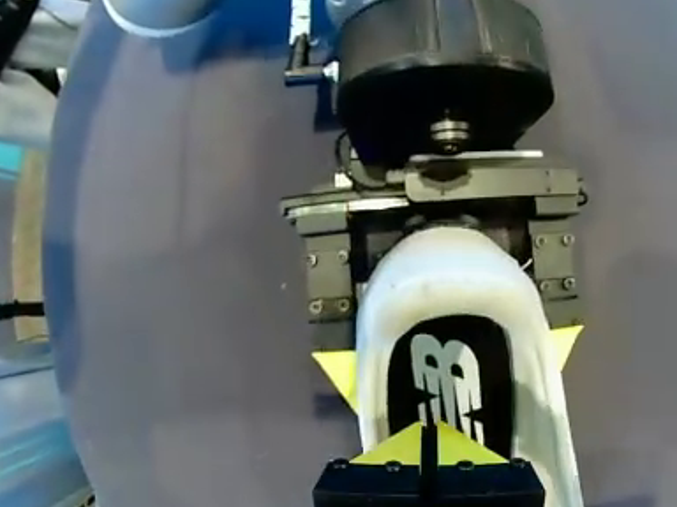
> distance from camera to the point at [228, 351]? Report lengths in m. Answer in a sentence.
The range from the camera to the point at [228, 351] is 0.225 m.
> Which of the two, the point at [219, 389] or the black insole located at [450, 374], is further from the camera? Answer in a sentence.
When the point at [219, 389] and the black insole located at [450, 374] are compared by camera distance, the farther is the point at [219, 389].
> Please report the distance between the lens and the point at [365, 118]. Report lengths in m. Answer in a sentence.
The picture puts the point at [365, 118] at a depth of 0.109 m.
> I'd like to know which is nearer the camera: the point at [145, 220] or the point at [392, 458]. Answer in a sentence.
Of the point at [145, 220] and the point at [392, 458], the lower depth value goes to the point at [392, 458].
